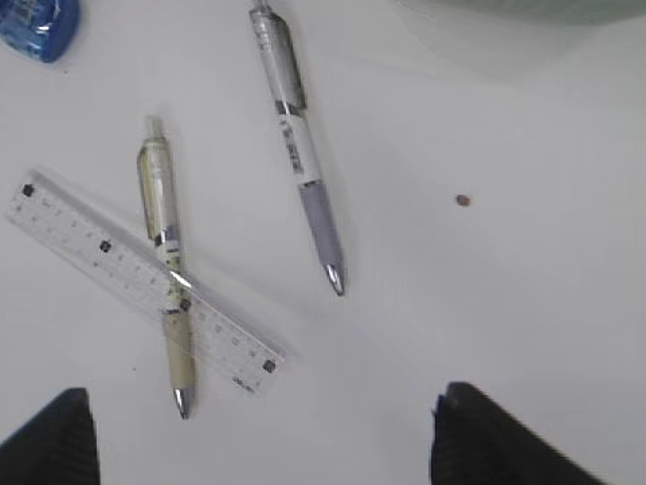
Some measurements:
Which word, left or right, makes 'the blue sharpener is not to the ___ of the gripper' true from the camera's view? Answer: right
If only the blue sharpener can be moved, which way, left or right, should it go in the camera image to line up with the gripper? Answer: right
